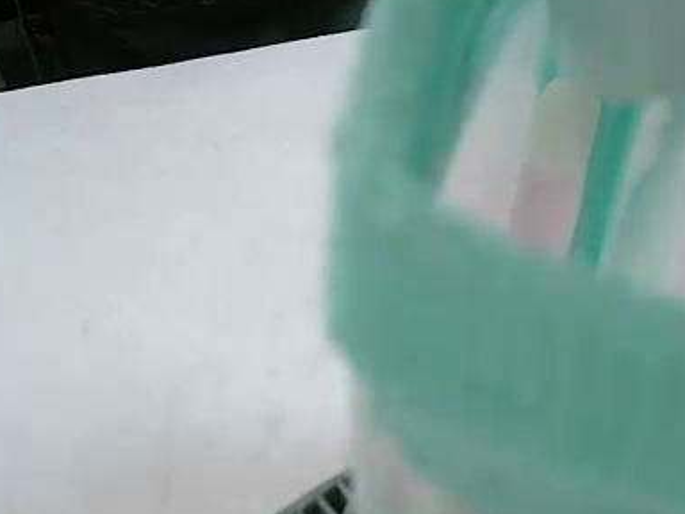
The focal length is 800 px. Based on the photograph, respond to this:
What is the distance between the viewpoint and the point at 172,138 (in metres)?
0.424

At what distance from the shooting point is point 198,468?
0.914ft

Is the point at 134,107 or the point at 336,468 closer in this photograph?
the point at 336,468

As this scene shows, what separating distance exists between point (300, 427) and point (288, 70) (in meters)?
0.237

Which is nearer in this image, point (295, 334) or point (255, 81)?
point (295, 334)

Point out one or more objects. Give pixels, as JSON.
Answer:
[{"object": "teal-rimmed pouch", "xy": [628, 431]}]

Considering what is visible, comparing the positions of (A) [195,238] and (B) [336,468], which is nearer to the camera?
(B) [336,468]

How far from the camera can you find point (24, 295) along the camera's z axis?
35.3 centimetres

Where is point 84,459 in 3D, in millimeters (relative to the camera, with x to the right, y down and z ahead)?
(-89, 71, 289)

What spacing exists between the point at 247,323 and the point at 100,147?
152 millimetres

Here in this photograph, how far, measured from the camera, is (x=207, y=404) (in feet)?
0.981

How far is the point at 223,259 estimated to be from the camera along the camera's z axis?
355 mm

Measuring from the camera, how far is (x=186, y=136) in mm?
424

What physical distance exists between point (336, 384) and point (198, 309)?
0.072 meters

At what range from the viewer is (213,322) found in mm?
329

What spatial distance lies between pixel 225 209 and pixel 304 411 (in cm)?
12.3

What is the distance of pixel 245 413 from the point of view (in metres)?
0.293

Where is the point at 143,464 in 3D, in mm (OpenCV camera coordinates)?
(-68, 72, 283)
